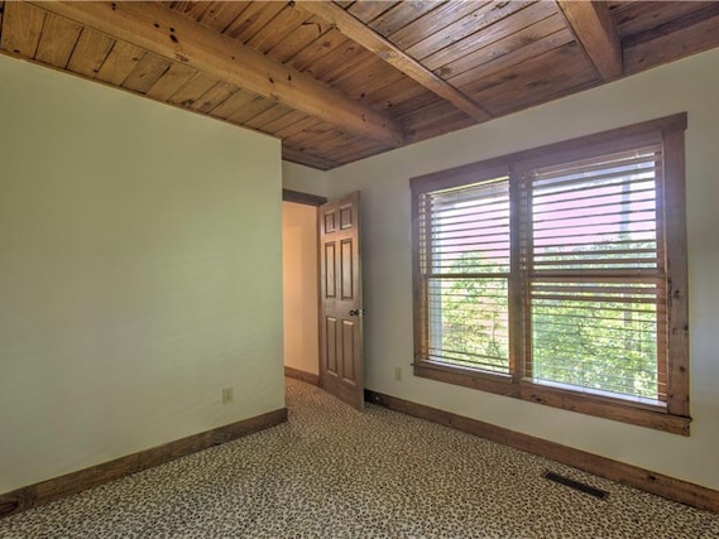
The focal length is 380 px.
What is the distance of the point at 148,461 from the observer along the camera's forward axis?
2543 millimetres

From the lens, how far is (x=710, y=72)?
6.87 ft

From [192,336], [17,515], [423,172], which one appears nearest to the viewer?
[17,515]

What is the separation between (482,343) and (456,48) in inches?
83.2

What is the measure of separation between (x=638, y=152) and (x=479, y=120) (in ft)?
3.71

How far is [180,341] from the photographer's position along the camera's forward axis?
108 inches

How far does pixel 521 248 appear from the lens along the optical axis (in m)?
2.81

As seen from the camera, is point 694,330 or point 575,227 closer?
point 694,330

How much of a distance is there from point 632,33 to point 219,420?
12.5 ft

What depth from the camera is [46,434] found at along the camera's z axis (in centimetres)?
218

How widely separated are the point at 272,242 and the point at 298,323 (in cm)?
176

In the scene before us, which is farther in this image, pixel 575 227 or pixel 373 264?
pixel 373 264

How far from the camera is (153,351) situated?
103 inches

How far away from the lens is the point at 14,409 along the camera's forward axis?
2.08m

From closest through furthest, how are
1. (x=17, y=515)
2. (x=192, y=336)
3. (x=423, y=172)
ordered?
(x=17, y=515)
(x=192, y=336)
(x=423, y=172)

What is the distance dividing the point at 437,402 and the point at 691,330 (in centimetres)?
186

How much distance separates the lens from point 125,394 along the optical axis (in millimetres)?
2478

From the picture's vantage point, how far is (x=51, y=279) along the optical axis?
7.25 feet

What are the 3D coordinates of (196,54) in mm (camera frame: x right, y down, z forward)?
(-903, -1189, 2078)

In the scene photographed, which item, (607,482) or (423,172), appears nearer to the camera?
(607,482)

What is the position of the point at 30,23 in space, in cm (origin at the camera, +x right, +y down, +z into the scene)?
(-165, -123, 188)

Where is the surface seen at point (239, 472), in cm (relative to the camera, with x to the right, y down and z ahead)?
(-79, 135, 248)

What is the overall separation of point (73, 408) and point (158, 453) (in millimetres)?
640
